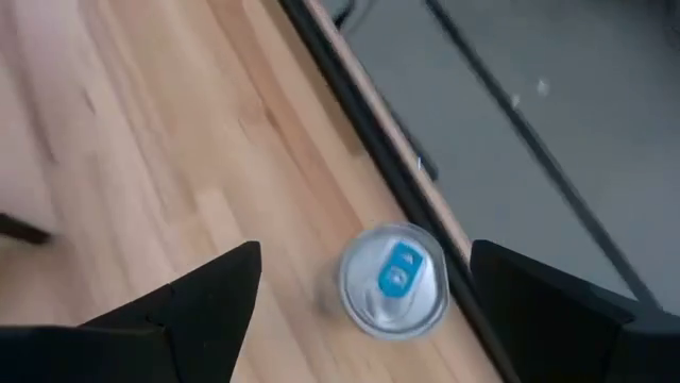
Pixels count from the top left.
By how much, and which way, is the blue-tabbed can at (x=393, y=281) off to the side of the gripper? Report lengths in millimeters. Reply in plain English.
Measured left/right from the fingertips, the blue-tabbed can at (x=393, y=281) sits 15 mm to the right.
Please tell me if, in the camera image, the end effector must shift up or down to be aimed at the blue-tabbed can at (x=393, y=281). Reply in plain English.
To line up on the blue-tabbed can at (x=393, y=281), the camera view shows the gripper should go down.
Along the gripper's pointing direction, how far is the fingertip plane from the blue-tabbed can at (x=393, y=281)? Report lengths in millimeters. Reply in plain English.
The forward distance from the fingertips along the gripper's axis to the blue-tabbed can at (x=393, y=281) is 39 mm.
